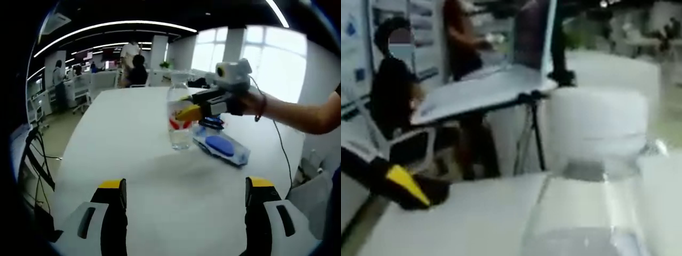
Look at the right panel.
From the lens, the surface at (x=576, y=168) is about 0.08 m away.
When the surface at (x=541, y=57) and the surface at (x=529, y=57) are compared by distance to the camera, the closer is the surface at (x=541, y=57).
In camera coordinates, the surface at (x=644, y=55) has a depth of 4.82 m.
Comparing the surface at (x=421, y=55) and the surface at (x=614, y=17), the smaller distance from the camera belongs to the surface at (x=421, y=55).
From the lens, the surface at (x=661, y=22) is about 4.53 m away.
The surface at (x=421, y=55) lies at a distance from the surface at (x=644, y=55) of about 3.99 m.
